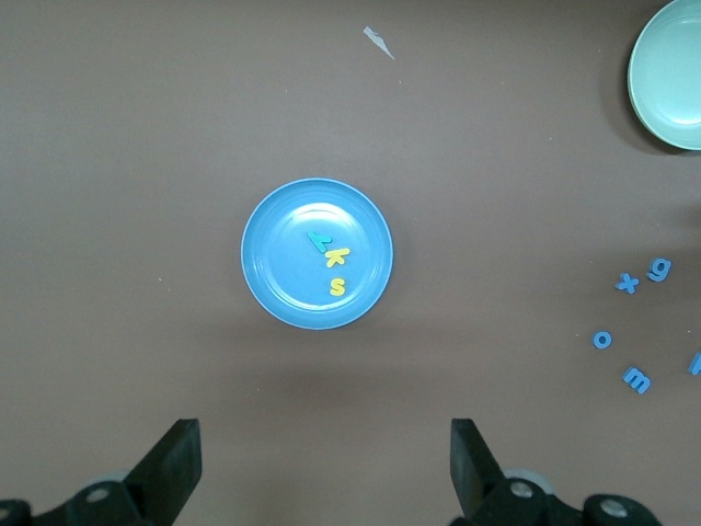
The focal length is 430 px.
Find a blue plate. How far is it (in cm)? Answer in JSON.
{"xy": [318, 252], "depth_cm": 56.9}
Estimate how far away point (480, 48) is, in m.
0.56
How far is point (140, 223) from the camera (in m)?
0.57
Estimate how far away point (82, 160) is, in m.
0.56
